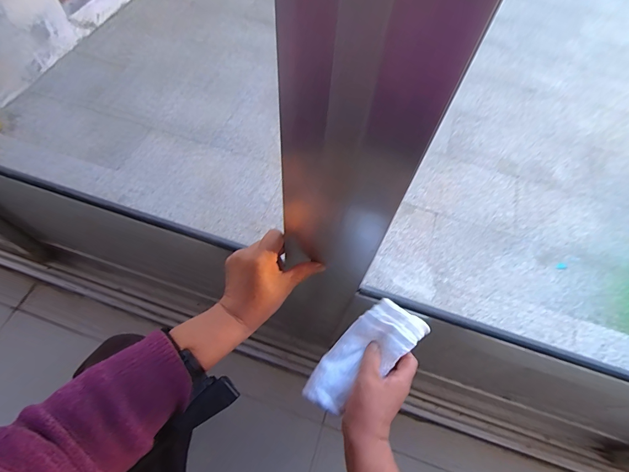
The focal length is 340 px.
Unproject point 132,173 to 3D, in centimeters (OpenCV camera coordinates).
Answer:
(-65.1, -22.4, 121.3)

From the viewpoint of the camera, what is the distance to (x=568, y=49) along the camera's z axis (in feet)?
5.67

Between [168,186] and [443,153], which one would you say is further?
[443,153]

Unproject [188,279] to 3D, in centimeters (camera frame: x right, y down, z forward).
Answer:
(-31.8, 10.9, 85.7)

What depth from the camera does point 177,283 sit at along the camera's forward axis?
85.7cm

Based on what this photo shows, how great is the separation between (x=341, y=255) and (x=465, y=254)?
3.023 feet

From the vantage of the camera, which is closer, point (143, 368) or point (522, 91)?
point (143, 368)

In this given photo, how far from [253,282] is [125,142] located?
47.67 inches

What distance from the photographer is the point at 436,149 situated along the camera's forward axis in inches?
55.24

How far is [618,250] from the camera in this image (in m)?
1.20

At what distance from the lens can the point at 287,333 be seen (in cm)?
82.3

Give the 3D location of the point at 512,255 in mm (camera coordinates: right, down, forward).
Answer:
(689, 66, 1183)

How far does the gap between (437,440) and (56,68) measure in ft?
6.41

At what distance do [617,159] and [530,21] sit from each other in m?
0.97

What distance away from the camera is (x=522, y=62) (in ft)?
5.51

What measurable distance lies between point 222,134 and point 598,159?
60.67 inches

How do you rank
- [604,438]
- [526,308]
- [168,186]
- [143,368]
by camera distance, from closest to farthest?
1. [143,368]
2. [604,438]
3. [526,308]
4. [168,186]

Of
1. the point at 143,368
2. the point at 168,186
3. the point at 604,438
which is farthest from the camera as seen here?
the point at 168,186

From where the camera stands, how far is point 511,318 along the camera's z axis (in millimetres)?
994

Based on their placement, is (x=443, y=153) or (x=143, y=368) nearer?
(x=143, y=368)

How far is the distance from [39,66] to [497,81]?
203.1cm

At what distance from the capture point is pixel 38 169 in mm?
1100

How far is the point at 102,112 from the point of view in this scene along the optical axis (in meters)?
1.35
